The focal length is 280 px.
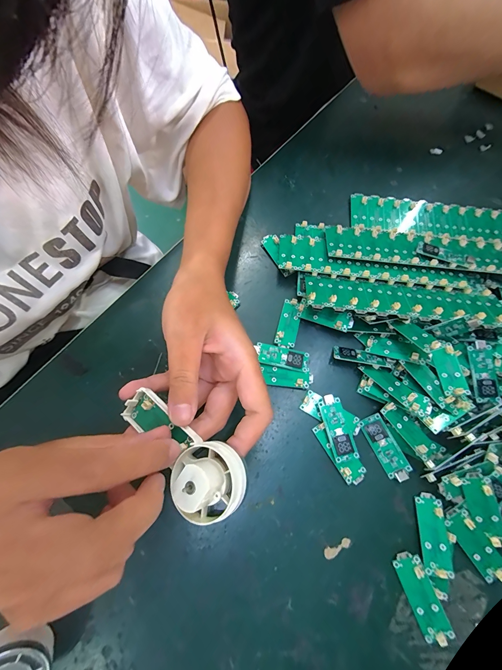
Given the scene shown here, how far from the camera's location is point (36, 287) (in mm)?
255

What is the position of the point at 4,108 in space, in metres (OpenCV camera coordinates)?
(-0.151, -0.139, 0.173)

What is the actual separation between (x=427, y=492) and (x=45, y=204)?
374mm

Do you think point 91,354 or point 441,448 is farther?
point 91,354

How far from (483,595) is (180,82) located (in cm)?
46.9

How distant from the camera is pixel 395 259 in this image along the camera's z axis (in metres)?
0.275

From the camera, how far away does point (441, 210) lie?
321mm

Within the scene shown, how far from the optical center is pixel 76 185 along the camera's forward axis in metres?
0.231

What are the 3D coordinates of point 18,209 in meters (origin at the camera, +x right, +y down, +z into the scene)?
(-0.176, -0.094, 0.213)

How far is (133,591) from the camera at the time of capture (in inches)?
7.68

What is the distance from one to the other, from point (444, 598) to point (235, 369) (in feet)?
0.713

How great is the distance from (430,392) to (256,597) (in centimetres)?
20.0

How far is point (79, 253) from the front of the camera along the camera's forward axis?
10.58 inches

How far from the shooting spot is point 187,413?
17.2 cm

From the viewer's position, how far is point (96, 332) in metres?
0.258

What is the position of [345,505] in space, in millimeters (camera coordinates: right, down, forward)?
(73, 131, 218)

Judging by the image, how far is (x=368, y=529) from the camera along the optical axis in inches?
8.39

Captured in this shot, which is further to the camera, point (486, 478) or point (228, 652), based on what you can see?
point (486, 478)

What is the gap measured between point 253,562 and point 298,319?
194 millimetres

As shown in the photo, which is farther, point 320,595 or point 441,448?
point 441,448

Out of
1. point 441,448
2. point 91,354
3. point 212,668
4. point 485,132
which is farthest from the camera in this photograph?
point 485,132

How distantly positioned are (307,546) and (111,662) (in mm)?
145

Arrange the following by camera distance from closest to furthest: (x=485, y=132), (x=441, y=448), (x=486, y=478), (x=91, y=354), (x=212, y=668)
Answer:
(x=212, y=668) → (x=486, y=478) → (x=441, y=448) → (x=91, y=354) → (x=485, y=132)
